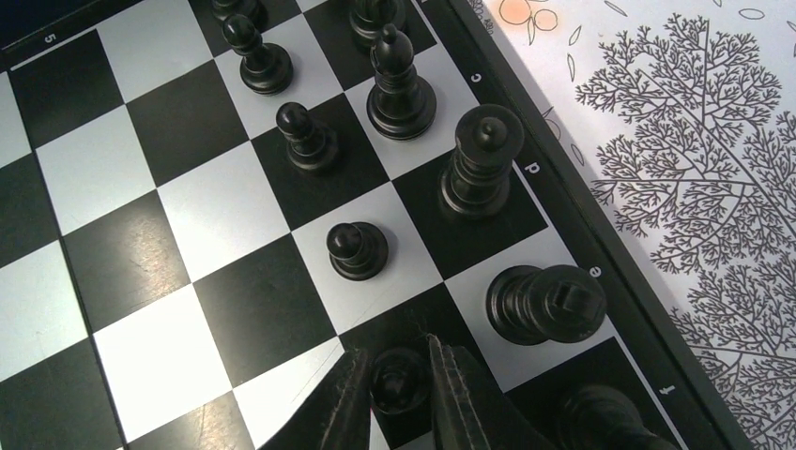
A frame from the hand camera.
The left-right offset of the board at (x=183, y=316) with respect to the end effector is 6 cm left.
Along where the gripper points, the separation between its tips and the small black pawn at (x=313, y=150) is 3 cm.
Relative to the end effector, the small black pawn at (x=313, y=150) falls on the left.
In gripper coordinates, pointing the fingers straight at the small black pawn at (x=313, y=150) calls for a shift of 3 cm left and 4 cm up.
